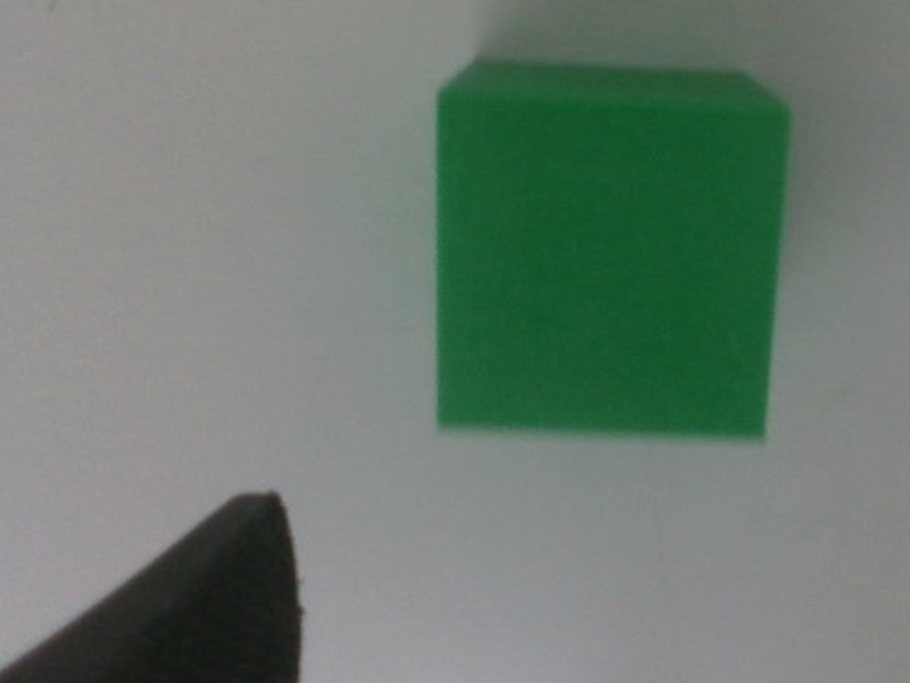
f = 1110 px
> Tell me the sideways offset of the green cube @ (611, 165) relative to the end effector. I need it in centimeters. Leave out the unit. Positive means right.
-0.3
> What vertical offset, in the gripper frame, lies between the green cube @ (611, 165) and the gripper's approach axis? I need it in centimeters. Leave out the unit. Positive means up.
3.3
